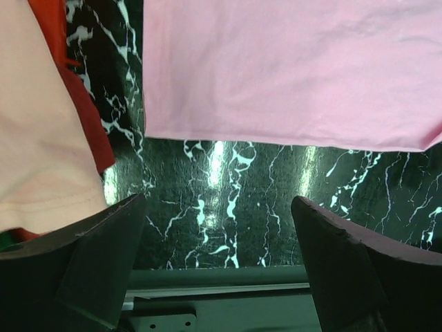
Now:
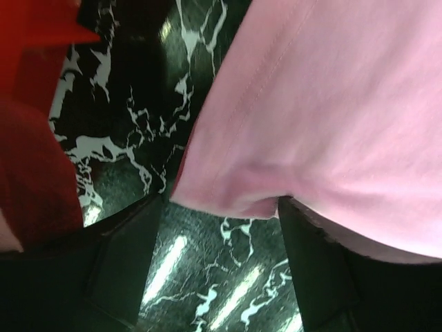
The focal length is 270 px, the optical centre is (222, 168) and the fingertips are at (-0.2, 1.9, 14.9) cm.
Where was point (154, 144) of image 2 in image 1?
[127, 114]
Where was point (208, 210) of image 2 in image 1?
[171, 137]
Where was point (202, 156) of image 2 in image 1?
[153, 107]
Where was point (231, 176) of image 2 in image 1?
[174, 113]
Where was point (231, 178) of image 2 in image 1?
[174, 113]
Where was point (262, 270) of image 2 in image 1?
[222, 171]
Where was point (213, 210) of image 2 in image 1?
[172, 136]
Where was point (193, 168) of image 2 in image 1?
[151, 116]
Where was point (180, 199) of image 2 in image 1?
[151, 134]
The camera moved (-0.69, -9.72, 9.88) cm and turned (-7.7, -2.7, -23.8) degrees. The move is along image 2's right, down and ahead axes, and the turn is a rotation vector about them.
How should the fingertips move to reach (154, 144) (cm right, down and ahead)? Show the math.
In image 1: (127, 114)
Lens distortion: small
Corrected for the turn = (127, 114) rotated by (7.7, 2.7, 23.8) degrees = (175, 44)
Disparity in y = 44 - 144 = -100 px
Pixels from centre = 44 - 168 = -124 px
Depth = (focal length * move down - pixels from centre * move ahead) / disparity = (270 * (-9.72) - (-124) * 9.88) / (-100) = (-2624.4 - (-1225.12)) / (-100) = -1399.28 / (-100) = 14.0 cm
Right of the camera = (x - centre x) * depth / focal length = (154 - 222) * 14.0 / 270 = -3.5 cm
Down from the camera = (y - centre y) * depth / focal length = (144 - 168) * 14.0 / 270 = -1.2 cm
From the fingertips = (right, down, depth) - fingertips = (-3.5, -1.2, 14.0) - (-0.2, 1.9, 14.9) = (-3.3, -3.1, -0.9) cm
Would the fingertips close on that exact spot? no
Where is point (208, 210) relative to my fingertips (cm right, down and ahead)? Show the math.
In image 1: (171, 137)
Lens distortion: small
Corrected for the turn = (171, 137) rotated by (7.7, 2.7, 23.8) degrees = (207, 85)
Disparity in y = 85 - 210 = -125 px
Pixels from centre = 85 - 168 = -83 px
Depth = (focal length * move down - pixels from centre * move ahead) / disparity = (270 * (-9.72) - (-83) * 9.88) / (-125) = (-2624.4 - (-820.04)) / (-125) = -1804.36 / (-125) = 14.4 cm
Right of the camera = (x - centre x) * depth / focal length = (208 - 222) * 14.4 / 270 = -0.7 cm
Down from the camera = (y - centre y) * depth / focal length = (210 - 168) * 14.4 / 270 = 2.2 cm
From the fingertips = (right, down, depth) - fingertips = (-0.7, 2.2, 14.4) - (-0.2, 1.9, 14.9) = (-0.5, 0.3, -0.5) cm
Would the fingertips close on that exact spot? yes
